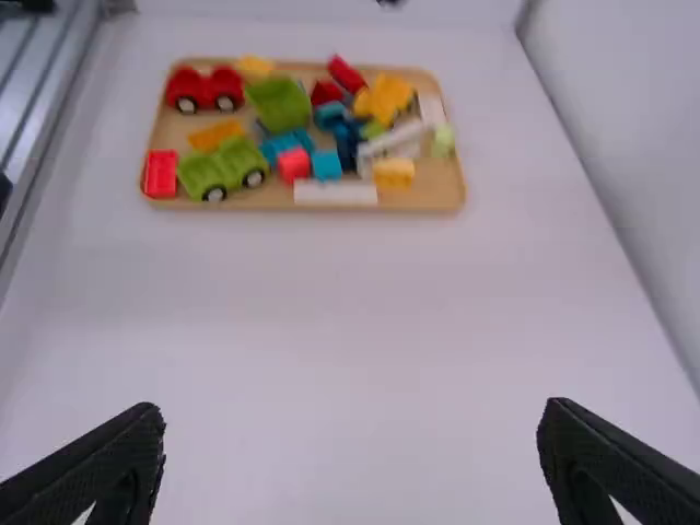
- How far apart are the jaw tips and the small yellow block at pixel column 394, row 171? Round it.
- 0.43 m
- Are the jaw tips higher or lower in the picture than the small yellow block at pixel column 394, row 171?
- lower
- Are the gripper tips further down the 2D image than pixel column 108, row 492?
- no
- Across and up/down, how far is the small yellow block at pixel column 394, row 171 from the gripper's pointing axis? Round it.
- right 0.05 m / down 0.04 m
